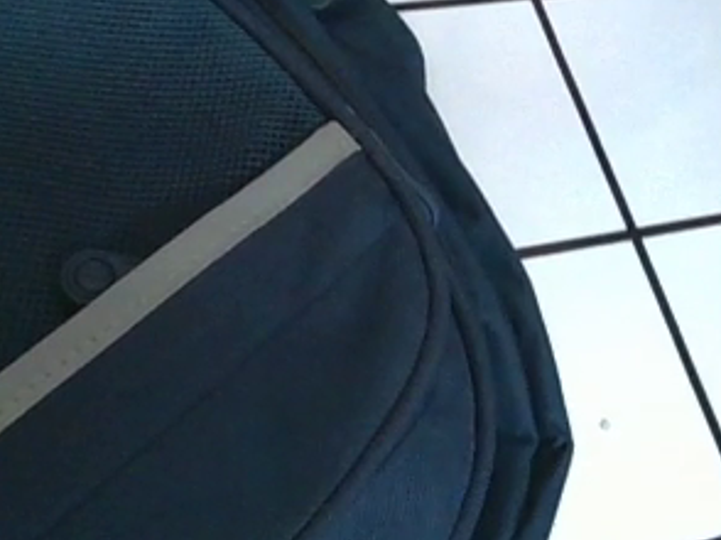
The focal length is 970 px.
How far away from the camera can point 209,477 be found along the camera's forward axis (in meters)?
0.198

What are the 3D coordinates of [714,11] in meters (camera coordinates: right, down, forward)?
(0.139, -0.102, 0.394)

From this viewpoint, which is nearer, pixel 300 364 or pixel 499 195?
pixel 300 364

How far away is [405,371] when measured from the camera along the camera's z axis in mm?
223

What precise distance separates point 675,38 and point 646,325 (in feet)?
0.401

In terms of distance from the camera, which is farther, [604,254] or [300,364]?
[604,254]

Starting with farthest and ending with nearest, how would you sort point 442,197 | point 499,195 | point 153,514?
point 499,195 > point 442,197 > point 153,514

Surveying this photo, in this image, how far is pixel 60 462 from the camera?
0.188m

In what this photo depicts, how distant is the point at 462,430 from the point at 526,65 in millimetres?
171

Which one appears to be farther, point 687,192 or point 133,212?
point 687,192

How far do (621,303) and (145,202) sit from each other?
0.179 meters

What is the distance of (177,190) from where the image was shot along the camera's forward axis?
21.8 cm

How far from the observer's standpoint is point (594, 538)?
29.9 centimetres

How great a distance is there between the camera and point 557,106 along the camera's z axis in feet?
1.164

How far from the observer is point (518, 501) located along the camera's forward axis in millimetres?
244

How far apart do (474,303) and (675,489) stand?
107mm

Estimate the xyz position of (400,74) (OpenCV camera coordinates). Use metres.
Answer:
(0.012, -0.059, 0.294)

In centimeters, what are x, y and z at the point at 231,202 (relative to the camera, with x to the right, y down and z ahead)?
(-3.0, -1.6, 22.0)

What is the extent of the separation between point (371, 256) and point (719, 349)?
0.524 feet

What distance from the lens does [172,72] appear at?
22.8 centimetres

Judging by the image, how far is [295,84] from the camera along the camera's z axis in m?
0.241

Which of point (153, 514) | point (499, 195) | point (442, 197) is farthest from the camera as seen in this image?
point (499, 195)

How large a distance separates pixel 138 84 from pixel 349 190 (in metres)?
0.056
